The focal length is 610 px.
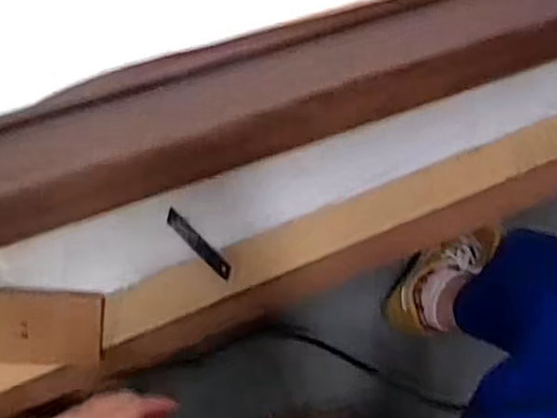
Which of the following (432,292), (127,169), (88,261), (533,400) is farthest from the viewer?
(432,292)

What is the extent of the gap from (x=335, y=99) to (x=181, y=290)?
0.361 m

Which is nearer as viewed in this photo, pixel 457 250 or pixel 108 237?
pixel 108 237

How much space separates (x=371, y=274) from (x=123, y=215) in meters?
0.348

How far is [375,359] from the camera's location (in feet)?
2.991

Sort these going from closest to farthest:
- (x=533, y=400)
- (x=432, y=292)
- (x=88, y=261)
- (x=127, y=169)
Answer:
(x=127, y=169) → (x=533, y=400) → (x=88, y=261) → (x=432, y=292)

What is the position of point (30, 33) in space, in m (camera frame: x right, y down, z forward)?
(-0.296, -0.210, 0.742)

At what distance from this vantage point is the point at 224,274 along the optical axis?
723 millimetres

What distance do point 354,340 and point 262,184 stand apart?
335 millimetres

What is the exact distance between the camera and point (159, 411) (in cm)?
49.6

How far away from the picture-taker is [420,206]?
0.757 m

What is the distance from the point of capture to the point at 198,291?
0.723 metres

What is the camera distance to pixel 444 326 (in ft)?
2.721

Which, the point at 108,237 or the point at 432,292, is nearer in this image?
the point at 108,237

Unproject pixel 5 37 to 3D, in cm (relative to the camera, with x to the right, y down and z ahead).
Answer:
(-32.4, -20.4, 73.7)

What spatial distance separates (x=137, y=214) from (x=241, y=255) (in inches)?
5.12

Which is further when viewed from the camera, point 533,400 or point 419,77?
point 533,400

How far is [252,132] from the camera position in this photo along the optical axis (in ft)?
1.493

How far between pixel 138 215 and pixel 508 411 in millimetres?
443

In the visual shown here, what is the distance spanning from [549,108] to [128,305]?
0.573m

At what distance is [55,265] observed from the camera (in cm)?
70.1

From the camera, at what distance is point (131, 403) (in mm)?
467

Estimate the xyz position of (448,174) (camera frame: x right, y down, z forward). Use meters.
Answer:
(0.215, -0.043, 0.764)
